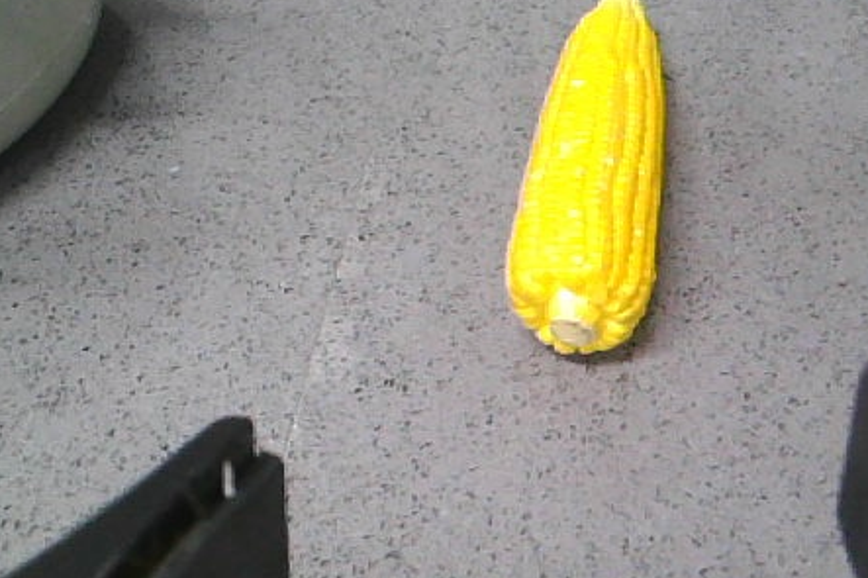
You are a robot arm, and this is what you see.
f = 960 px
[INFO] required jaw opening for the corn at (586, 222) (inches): 1.9
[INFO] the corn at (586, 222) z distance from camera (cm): 31.4
